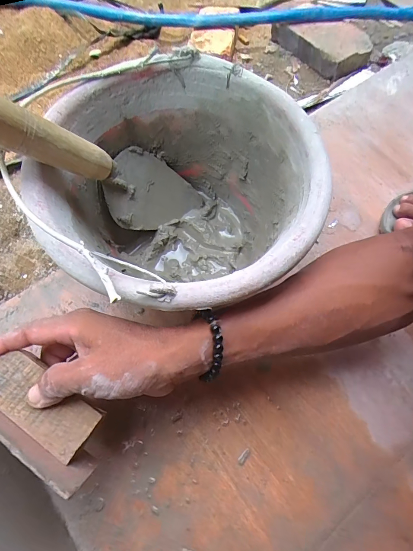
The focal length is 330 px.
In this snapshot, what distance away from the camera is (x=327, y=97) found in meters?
0.539

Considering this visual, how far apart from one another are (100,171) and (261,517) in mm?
358

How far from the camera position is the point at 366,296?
270mm

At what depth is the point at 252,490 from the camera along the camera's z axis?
1.056ft

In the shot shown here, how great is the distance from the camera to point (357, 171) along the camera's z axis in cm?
45.6

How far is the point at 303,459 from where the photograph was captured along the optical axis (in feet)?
1.093

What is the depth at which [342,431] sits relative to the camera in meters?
0.342

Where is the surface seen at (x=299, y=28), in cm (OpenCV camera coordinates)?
(16.6, -44.1, 58.2)

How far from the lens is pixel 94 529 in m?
0.305

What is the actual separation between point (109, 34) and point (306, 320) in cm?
57.9

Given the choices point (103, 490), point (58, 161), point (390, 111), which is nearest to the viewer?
point (58, 161)

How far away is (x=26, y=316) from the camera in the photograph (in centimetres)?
37.7

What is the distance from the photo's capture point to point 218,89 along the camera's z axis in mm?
322

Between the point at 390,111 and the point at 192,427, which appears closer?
the point at 192,427

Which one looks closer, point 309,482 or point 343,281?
point 343,281

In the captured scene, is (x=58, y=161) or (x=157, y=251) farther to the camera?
(x=157, y=251)

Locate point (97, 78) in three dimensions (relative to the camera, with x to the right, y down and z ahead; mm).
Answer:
(-101, -183, 302)

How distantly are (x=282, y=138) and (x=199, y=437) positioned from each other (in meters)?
0.309

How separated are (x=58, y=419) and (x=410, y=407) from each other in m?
0.354

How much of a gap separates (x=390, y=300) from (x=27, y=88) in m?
0.575

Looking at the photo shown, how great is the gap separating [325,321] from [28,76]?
0.574 meters

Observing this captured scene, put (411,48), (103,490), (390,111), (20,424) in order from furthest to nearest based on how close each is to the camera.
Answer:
(411,48) > (390,111) > (103,490) > (20,424)

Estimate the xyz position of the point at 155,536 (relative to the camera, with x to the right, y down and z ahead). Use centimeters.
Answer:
(-4.8, 24.5, 30.5)
